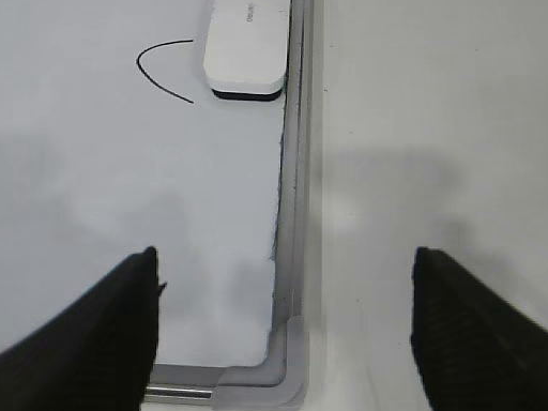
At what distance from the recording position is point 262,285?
1.045ft

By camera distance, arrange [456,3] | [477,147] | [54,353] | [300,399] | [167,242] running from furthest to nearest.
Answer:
1. [456,3]
2. [477,147]
3. [167,242]
4. [300,399]
5. [54,353]

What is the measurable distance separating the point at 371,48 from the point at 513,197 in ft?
0.56

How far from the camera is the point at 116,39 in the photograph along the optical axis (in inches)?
17.19

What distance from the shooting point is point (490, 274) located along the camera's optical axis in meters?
0.34

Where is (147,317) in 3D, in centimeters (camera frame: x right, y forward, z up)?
(-2.6, 11.1, -2.3)

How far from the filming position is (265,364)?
29.3 cm

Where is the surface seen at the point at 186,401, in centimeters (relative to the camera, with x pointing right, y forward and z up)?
(-4.6, 28.8, -10.4)

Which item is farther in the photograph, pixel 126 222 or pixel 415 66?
pixel 415 66

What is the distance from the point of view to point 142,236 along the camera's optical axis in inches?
13.47

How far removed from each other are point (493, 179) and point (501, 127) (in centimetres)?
5.0

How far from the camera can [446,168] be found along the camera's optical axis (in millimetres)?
379

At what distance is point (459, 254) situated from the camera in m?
0.34

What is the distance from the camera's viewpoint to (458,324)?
9.5cm

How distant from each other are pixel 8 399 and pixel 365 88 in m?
0.39

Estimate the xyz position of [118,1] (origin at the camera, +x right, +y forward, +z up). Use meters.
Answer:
(-0.138, 0.462, 0.181)

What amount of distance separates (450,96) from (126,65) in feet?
0.85

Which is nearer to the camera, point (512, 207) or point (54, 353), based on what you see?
point (54, 353)

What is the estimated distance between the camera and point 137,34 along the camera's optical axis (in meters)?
0.44

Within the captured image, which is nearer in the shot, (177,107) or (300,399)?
(300,399)

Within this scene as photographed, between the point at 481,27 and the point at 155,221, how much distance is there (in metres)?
0.33

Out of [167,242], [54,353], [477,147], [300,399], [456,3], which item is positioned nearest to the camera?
[54,353]

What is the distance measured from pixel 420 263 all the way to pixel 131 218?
0.27 m
